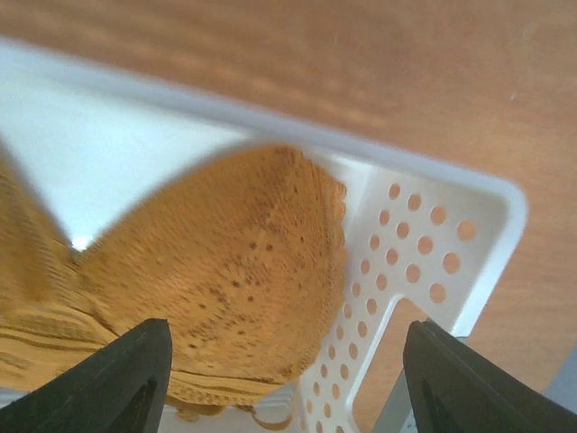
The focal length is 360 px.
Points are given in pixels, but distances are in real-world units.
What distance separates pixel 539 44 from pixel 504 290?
0.177m

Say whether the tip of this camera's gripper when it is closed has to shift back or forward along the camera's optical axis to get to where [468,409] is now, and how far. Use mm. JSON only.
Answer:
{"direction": "back", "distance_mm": 23}

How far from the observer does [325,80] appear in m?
0.170

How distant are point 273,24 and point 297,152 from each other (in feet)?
0.187

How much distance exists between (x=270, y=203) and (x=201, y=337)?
0.236ft

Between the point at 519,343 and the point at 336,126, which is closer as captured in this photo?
the point at 336,126

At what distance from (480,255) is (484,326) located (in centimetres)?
19.3

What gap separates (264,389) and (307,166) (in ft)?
0.424

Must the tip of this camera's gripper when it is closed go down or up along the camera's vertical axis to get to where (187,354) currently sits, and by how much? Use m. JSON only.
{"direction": "down", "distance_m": 0.035}

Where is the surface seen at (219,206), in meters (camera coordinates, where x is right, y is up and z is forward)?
(-0.030, 0.004, 0.161)

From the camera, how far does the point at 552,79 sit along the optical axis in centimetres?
21.2

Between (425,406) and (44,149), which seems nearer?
(425,406)

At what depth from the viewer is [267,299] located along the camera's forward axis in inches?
6.81

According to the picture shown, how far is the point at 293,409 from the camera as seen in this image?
235mm

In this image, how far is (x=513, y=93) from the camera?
0.207m

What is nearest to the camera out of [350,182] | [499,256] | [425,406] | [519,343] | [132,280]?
[425,406]

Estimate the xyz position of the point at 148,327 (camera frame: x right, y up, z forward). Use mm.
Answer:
(-34, -28, 87)

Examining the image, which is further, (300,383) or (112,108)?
(300,383)

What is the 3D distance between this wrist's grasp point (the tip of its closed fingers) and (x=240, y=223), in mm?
76

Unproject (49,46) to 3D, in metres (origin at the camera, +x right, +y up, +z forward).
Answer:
(-0.090, 0.064, 0.134)

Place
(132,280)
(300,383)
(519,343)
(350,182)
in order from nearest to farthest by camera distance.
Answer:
(132,280) < (350,182) < (300,383) < (519,343)

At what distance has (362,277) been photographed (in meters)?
0.193

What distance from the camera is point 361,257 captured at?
0.645 feet

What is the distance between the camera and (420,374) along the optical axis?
0.094 metres

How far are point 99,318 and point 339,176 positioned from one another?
14.1cm

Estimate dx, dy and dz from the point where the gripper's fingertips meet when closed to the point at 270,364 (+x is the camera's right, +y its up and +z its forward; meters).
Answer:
(-0.009, -0.048, 0.096)

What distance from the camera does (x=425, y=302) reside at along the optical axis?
0.500 feet
